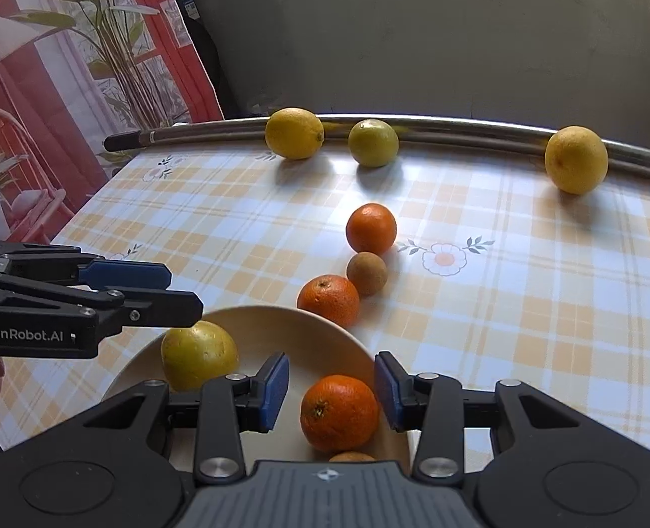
- camera depth of the pale bowl at (x=281, y=323) (millimeters): 221
- the small brown fruit at (x=367, y=273) behind the yellow-green fruit at (x=199, y=354) (depth) (millimeters): 38
- camera range to the big lemon at (x=294, y=133) (millimeters): 354
- distance from camera to the yellow checked cloth at (x=556, y=318) (millimeters): 196
- viewer distance to the spot at pixel (x=536, y=293) (millimeters): 212
- estimated depth of the spot at pixel (x=530, y=337) (millimeters): 194
